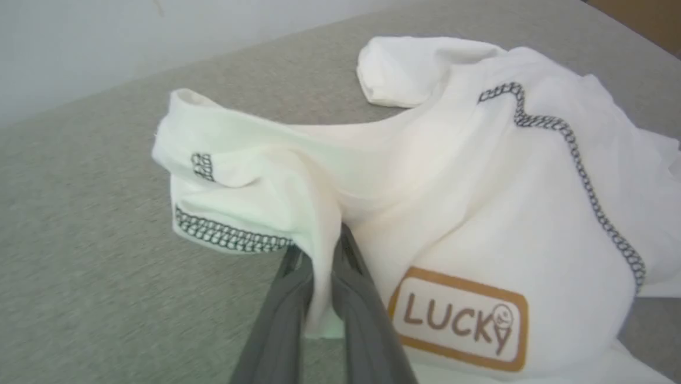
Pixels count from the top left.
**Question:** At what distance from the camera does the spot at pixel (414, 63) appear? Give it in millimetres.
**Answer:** 226 millimetres

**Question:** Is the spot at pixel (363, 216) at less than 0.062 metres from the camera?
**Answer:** no

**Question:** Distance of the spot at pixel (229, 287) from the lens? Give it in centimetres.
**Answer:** 13.4 centimetres

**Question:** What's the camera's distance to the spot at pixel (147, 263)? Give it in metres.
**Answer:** 0.137 metres

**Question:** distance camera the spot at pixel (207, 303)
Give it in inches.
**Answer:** 5.1 inches

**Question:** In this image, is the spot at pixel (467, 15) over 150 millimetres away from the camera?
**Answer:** yes

